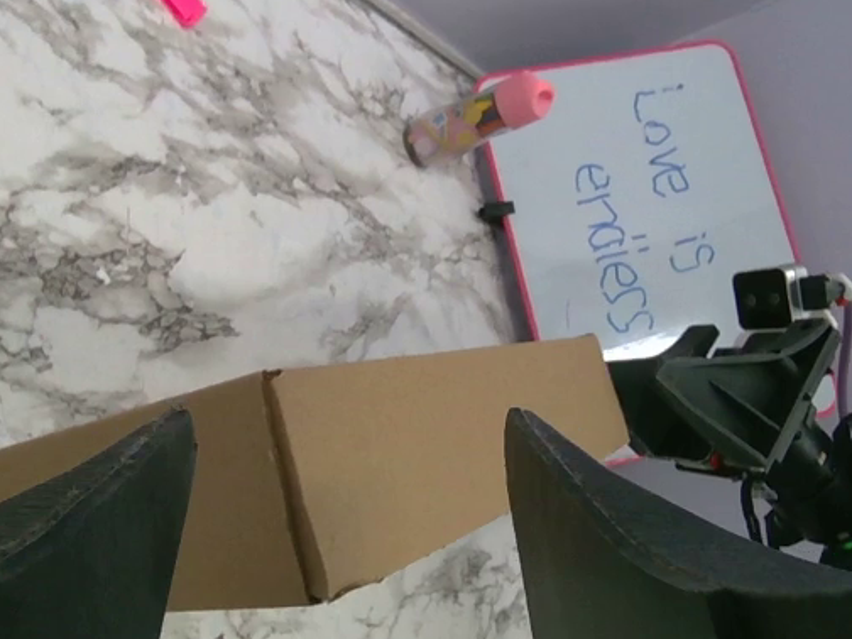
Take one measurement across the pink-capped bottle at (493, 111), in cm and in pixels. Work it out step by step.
Real span ≈ 13.6 cm
Edges: (406, 151), (551, 86)
Apparent span = sqrt((551 - 406)^2 + (151 - 86)^2) = 159 px
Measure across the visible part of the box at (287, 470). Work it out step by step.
Real span ≈ 5.9 cm
Edges: (259, 374), (325, 599)
Apparent span = sqrt((325 - 259)^2 + (599 - 374)^2) = 234 px
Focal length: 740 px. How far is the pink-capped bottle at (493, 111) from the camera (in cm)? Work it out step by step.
Depth = focal length * real span / apparent span = 740 * 13.6 / 159 = 63.3 cm
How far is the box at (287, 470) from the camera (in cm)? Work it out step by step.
Depth = focal length * real span / apparent span = 740 * 5.9 / 234 = 18.7 cm
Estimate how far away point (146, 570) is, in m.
0.114
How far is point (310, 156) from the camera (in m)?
0.540
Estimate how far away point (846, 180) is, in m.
0.771
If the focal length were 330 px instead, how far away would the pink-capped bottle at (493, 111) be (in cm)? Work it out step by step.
Depth = focal length * real span / apparent span = 330 * 13.6 / 159 = 28.2 cm
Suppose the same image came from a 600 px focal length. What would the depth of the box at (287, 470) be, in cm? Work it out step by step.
Depth = focal length * real span / apparent span = 600 * 5.9 / 234 = 15.1 cm
